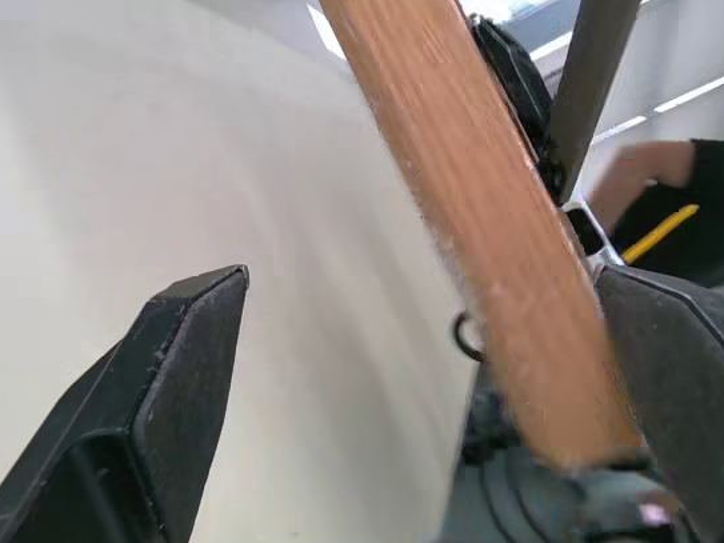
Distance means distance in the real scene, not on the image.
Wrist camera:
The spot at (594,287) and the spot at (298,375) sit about 6 inches from each other.
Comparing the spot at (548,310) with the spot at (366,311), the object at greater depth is the spot at (366,311).
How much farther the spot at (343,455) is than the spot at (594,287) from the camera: 5 inches.
